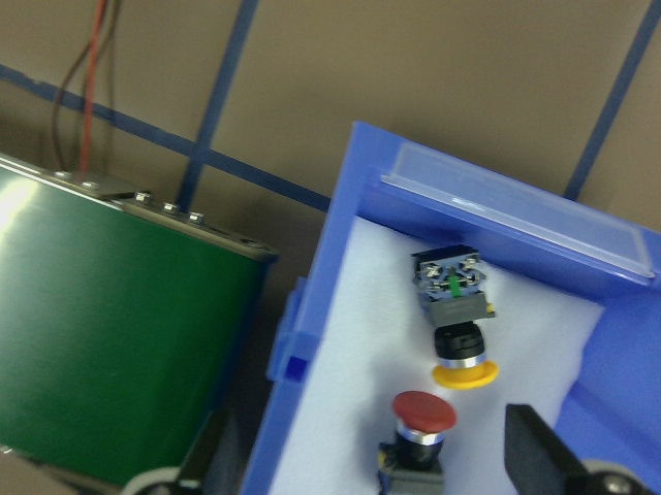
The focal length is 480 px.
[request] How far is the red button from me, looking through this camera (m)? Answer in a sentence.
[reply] The red button sits about 0.282m away.
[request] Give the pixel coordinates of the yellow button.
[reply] (464, 374)
